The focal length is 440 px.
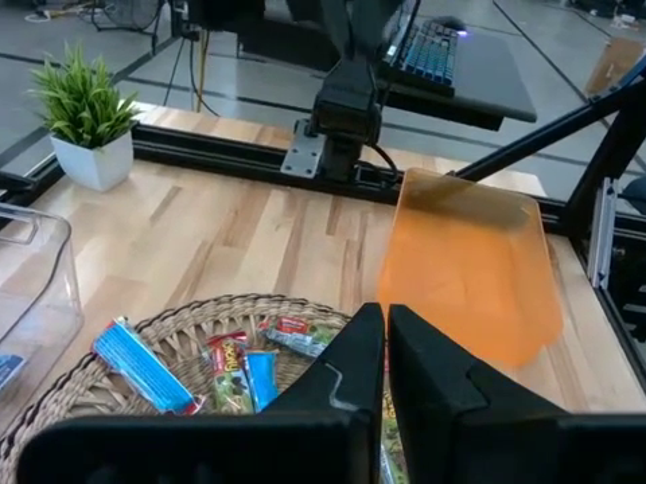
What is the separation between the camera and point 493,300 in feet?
1.688

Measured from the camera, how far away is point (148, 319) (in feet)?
1.410

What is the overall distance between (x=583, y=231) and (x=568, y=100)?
10.788 ft

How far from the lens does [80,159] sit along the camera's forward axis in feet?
1.804

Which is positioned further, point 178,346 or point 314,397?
point 178,346

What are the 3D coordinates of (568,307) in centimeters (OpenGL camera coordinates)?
(30.4, -8.1, -52.1)

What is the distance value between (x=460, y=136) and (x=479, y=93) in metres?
1.821

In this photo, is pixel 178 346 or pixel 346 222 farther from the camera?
pixel 346 222

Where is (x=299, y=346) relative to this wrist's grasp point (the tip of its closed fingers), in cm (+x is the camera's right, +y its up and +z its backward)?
(-3.8, -7.9, -30.6)

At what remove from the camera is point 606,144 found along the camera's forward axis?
0.554 metres

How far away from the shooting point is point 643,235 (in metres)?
0.626

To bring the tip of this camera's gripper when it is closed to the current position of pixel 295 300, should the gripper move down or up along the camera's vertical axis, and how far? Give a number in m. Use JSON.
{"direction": "down", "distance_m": 0.043}

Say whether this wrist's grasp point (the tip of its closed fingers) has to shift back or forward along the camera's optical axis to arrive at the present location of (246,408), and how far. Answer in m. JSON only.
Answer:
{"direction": "forward", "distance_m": 0.236}

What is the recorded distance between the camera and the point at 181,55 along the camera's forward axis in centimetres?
317.2

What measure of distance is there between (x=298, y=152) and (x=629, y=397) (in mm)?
515

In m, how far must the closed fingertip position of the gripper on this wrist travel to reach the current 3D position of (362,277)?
0.409

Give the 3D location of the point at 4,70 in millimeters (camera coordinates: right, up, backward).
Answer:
(-1922, 1038, -2726)

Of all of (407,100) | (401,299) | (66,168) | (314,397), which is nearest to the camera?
(314,397)

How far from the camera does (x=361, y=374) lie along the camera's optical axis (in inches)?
2.69

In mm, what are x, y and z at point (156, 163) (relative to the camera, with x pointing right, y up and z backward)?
(-240, 114, -646)

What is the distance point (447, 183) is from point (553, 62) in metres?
4.113

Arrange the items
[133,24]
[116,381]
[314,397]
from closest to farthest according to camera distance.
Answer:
[314,397] < [116,381] < [133,24]

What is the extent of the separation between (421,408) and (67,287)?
44.1cm

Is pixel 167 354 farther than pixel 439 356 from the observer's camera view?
Yes

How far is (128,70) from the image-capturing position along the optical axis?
2.951 m

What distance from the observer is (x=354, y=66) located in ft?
1.862

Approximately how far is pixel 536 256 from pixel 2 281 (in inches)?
23.17
